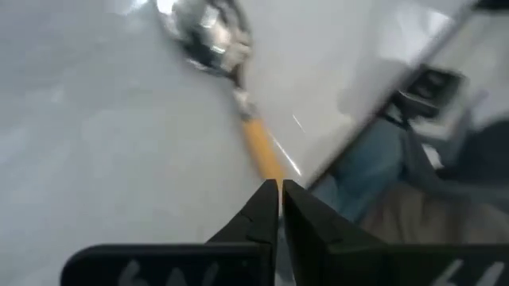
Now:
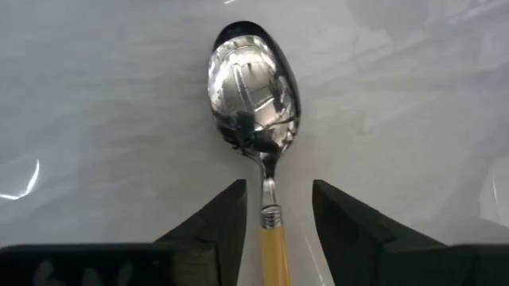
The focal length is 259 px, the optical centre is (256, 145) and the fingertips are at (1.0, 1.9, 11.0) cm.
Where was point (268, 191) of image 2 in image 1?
[242, 101]
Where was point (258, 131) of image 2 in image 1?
[221, 54]
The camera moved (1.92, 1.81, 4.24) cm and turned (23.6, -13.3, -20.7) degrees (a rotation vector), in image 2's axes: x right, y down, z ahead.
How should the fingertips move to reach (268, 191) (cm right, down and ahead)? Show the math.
In image 1: (242, 101)
Lens distortion: small
Corrected for the turn = (242, 101) rotated by (-23.6, 13.3, 20.7) degrees = (300, 217)
Shift in x = 300 - 268 = 32 px
Pixels from centre = 300 - 256 = 44 px
Depth = (focal length × move right - pixels from centre × move ahead) / shift = (259 × 1.92 - 44 × 4.24) / 32 = (497.28 - 186.56) / 32 = 310.72 / 32 = 9.7 cm
Right of the camera = (x - centre x) × depth / focal length = (268 - 256) × 9.7 / 259 = 0.4 cm
Down from the camera = (y - centre y) × depth / focal length = (191 - 145) × 9.7 / 259 = 1.7 cm
Offset = (right, down, depth) - fingertips = (0.4, 1.7, 9.7) - (1.0, 1.9, 11.0) = (-0.6, -0.2, -1.3) cm
Would the fingertips close on that exact spot? yes
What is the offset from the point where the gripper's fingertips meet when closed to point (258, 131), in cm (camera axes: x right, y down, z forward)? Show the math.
In image 1: (221, 54)
Lens distortion: small
Corrected for the turn = (221, 54) rotated by (-23.6, 13.3, 20.7) degrees = (295, 167)
Shift in x = 295 - 258 = 37 px
Pixels from centre = 295 - 256 = 39 px
Depth = (focal length × move right - pixels from centre × move ahead) / shift = (259 × 1.92 - 39 × 4.24) / 37 = (497.28 - 165.36) / 37 = 331.92 / 37 = 9.0 cm
Right of the camera = (x - centre x) × depth / focal length = (258 - 256) × 9.0 / 259 = 0.1 cm
Down from the camera = (y - centre y) × depth / focal length = (131 - 145) × 9.0 / 259 = -0.5 cm
Offset = (right, down, depth) - fingertips = (0.1, -0.5, 9.0) - (1.0, 1.9, 11.0) = (-0.9, -2.4, -2.0) cm
Would the fingertips close on that exact spot? no
